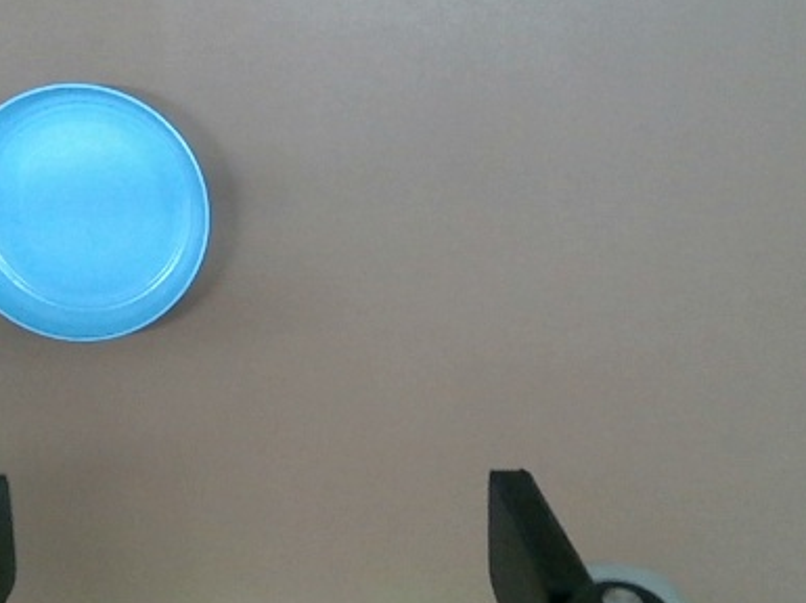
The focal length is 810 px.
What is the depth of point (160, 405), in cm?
66.3
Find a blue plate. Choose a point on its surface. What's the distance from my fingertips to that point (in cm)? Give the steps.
Where the fingertips would meet: at (251, 486), depth ≈ 16.4 cm
Blue plate: at (78, 210), depth ≈ 62.3 cm
Forward = object depth − fingertip depth = 62.3 − 16.4 = 45.9 cm
Right of the fingertips ≈ -16.3 cm
Down from the fingertips ≈ -4.5 cm
Distance = √(forward² + right² + down²) = √(45.9² + (-16.3)² + (-4.5)²) = 48.9 cm
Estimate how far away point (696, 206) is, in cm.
64.4
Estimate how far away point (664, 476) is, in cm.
68.2
